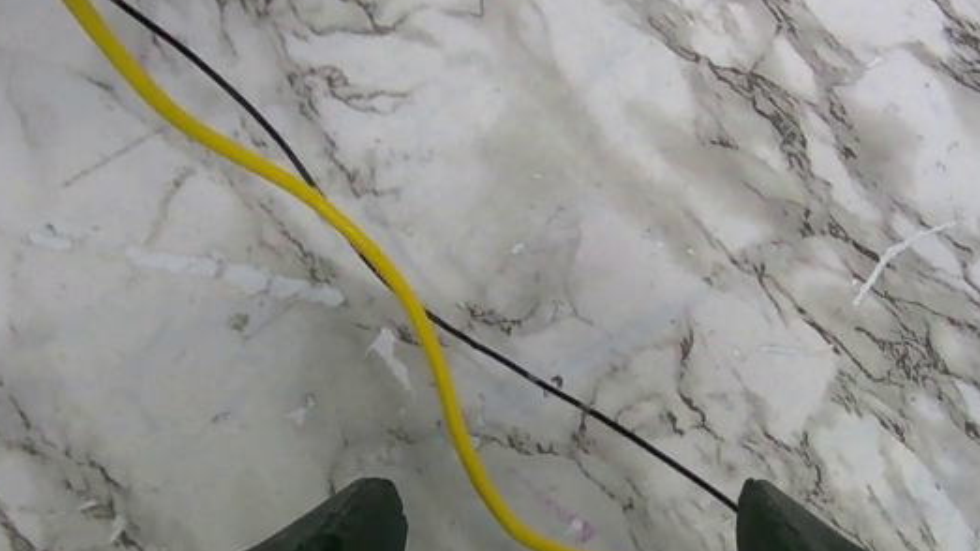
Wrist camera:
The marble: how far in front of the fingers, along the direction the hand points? 10.6 centimeters
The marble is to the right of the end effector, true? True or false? true
